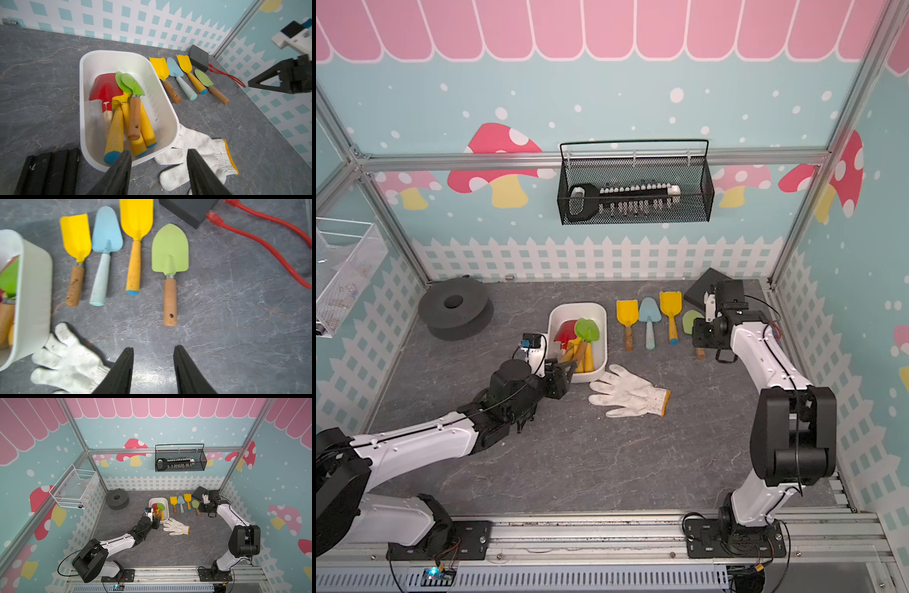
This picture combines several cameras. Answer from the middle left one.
### I need to know which of the pale blue trowel at (x=107, y=230) and the blue-capped handle at (x=133, y=269) is farther from the camera.
the pale blue trowel

### Work out how long the wooden handle at (x=170, y=300) is.
~81 mm

### How wide do my fingers need to spread to hold the wooden handle at (x=170, y=300)?
~22 mm

### Need depth of the wooden handle at (x=170, y=300) from the camera.
~196 mm

